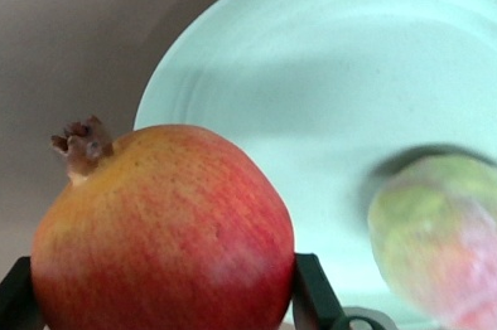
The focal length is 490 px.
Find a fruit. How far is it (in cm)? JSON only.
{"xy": [163, 253], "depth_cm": 11.6}
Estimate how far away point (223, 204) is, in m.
0.124
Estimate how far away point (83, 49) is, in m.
0.227
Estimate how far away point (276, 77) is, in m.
0.219
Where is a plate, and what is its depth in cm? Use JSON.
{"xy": [372, 52], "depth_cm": 20.8}
